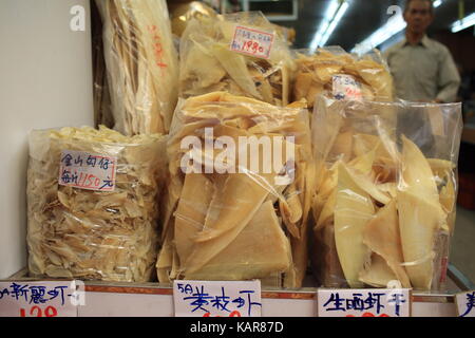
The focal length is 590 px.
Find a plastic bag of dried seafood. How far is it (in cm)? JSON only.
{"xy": [238, 191], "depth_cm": 116.7}
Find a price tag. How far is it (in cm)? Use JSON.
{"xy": [364, 302], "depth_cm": 116.1}
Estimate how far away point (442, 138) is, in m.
1.31
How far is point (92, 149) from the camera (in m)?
1.20
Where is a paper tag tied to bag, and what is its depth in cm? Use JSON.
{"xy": [87, 170], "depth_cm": 118.9}
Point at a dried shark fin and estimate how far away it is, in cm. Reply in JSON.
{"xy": [352, 224], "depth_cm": 119.4}
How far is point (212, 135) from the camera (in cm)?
119.7
